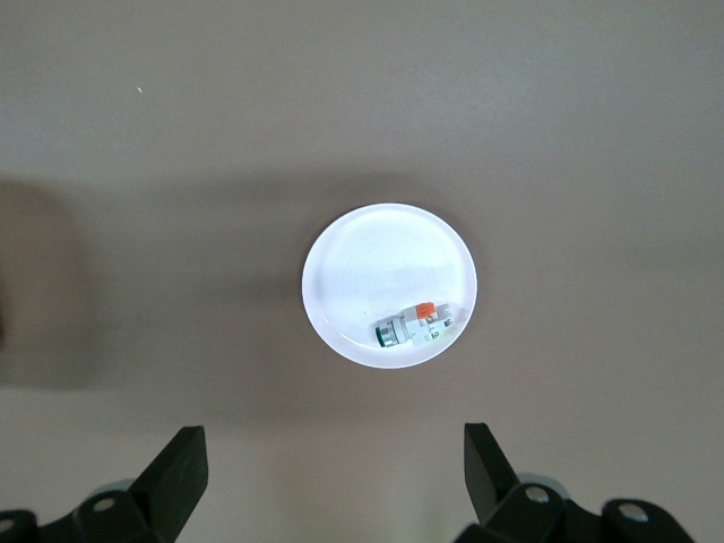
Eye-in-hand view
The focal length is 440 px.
**How far away from the viewer does the surface at (x=172, y=525) sit in centimeters? Use a full sentence.**
From where the picture was taken, the surface at (x=172, y=525) is about 12.3 centimetres away.

**How much farther into the scene does the surface at (x=445, y=491) lie than the surface at (x=441, y=50) in centimeters? Use a full sentence.**
The front-to-back separation from the surface at (x=441, y=50) back to the surface at (x=445, y=491) is 15.2 centimetres.

**Measure how far the surface at (x=172, y=525) and the surface at (x=529, y=31) are from each other. Answer in centimeters. Use a full sentence.**
The Euclidean distance from the surface at (x=172, y=525) to the surface at (x=529, y=31) measures 45.6 centimetres.

**Distance between the surface at (x=441, y=50) and the surface at (x=703, y=25) please
Answer in centimeters. Use a full sentence.**
The segment joining the surface at (x=441, y=50) and the surface at (x=703, y=25) has a length of 23.4 centimetres.

**distance the surface at (x=522, y=214) and the surface at (x=101, y=355)
Answer in centimeters. Use a full sentence.**
The Euclidean distance from the surface at (x=522, y=214) to the surface at (x=101, y=355) measures 51.3 centimetres.

